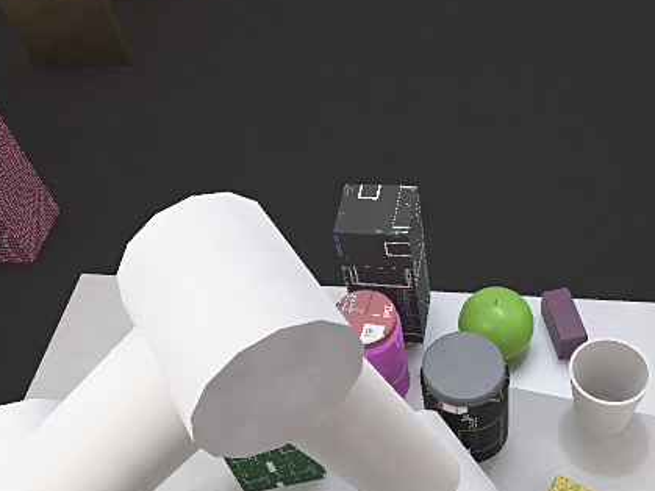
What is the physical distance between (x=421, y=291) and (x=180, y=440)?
51.0 centimetres

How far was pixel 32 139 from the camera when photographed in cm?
248.8

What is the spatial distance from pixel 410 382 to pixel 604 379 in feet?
0.68

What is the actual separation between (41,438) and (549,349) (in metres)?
0.62

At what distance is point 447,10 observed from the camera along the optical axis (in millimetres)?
2543

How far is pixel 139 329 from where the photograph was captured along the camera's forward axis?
42.6 centimetres

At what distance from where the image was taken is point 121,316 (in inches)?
41.04

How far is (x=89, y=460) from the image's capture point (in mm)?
427

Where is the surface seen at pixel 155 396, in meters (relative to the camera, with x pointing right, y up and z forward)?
(-0.090, -0.079, 0.409)

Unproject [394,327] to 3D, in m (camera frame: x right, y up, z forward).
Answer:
(0.068, -0.083, 0.800)

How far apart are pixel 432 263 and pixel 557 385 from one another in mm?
1037

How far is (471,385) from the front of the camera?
2.426 feet

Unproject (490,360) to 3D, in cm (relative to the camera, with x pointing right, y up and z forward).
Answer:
(15.4, -10.9, 75.3)

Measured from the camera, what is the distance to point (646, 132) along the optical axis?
206.2 centimetres

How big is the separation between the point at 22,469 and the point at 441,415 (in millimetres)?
424

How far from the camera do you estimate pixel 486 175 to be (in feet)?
6.75

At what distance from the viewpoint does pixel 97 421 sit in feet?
1.39
